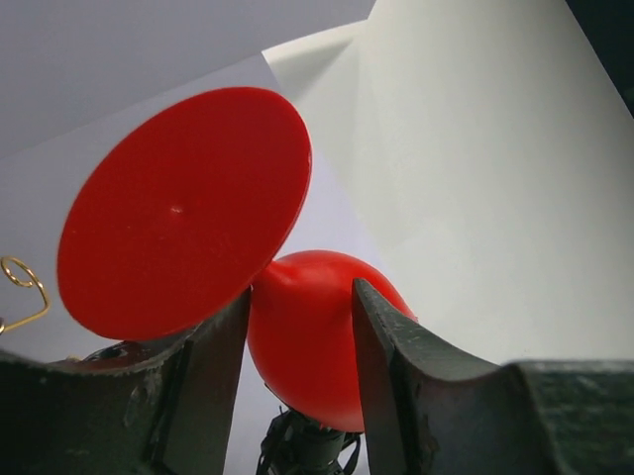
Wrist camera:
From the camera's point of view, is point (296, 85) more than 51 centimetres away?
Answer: Yes.
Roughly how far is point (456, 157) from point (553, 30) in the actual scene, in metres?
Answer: 0.654 metres.
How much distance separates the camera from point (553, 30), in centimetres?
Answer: 130.8 centimetres.
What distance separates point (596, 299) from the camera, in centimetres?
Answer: 116.0 centimetres.
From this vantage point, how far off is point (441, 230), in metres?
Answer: 1.067 metres.
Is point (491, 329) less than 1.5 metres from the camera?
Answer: Yes.
